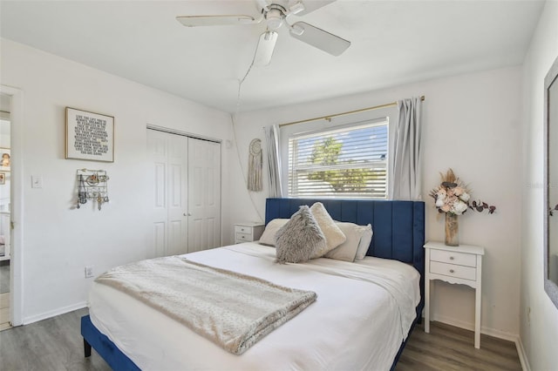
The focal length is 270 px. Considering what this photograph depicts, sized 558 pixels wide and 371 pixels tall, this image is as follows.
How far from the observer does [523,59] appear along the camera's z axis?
2.38 meters

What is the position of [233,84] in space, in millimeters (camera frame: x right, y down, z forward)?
(-549, -1208, 3232)

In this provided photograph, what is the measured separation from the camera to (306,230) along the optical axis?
2533 mm

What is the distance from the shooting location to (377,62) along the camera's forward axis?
101 inches

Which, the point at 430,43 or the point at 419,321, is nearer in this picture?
the point at 430,43

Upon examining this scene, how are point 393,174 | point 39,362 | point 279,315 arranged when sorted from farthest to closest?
1. point 393,174
2. point 39,362
3. point 279,315

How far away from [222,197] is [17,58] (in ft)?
9.26

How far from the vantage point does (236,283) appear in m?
1.82

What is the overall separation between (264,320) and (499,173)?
2.59 meters

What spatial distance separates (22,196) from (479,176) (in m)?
4.30

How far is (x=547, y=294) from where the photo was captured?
1.53 metres

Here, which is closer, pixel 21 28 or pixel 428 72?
pixel 21 28

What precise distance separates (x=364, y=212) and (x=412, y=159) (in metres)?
0.76

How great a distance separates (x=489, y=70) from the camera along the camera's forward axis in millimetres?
2598

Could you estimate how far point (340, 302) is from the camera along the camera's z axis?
1.58 metres

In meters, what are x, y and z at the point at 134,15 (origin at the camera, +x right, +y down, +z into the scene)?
(-1.06, -1.25, 1.97)

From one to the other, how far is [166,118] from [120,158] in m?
0.81

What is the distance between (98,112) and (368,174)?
315cm

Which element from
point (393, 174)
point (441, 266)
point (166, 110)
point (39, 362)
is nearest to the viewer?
point (39, 362)

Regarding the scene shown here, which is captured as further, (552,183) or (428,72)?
(428,72)

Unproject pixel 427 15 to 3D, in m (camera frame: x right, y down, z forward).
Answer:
(1.04, -1.19, 1.88)

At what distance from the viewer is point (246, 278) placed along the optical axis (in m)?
1.93

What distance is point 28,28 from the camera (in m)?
2.19
